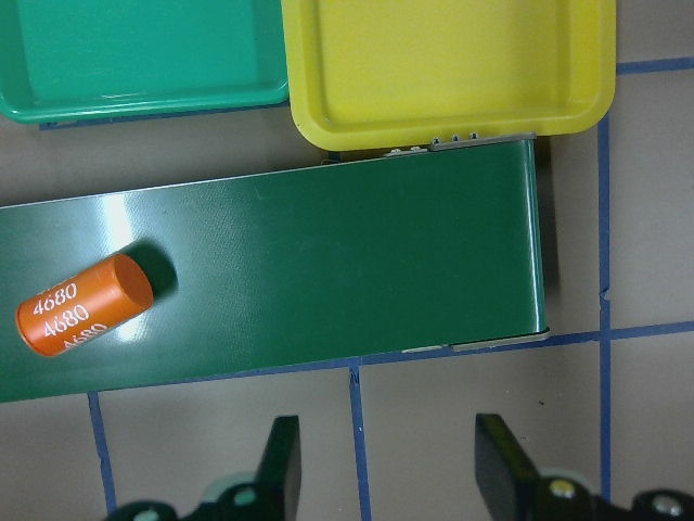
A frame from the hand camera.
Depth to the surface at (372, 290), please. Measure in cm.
Approx. 39.1 cm.

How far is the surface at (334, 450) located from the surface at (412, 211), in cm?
Approx. 25.5 cm.

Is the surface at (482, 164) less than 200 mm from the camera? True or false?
False.

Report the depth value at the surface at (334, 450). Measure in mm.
Approx. 490 mm.

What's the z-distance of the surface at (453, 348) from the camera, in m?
Approx. 0.401 m.

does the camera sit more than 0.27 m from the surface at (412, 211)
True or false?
True.

